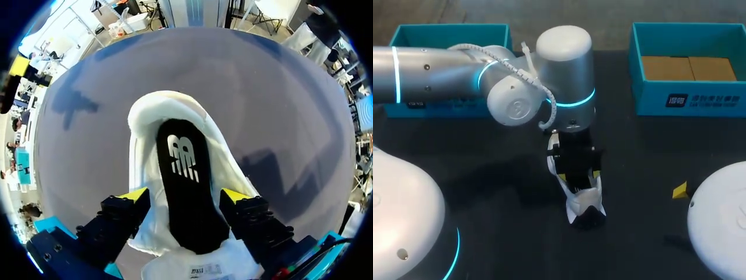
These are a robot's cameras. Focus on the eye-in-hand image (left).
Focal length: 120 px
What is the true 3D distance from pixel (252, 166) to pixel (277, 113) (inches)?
About 4.3 inches.
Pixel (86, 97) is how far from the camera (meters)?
I'd estimate 0.224 meters.
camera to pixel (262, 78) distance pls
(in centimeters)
Its depth is about 18.5 centimeters.
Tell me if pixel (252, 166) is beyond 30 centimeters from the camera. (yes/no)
no
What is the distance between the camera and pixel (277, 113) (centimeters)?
It's about 17.5 centimeters away.
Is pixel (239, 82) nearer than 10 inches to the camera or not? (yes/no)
yes
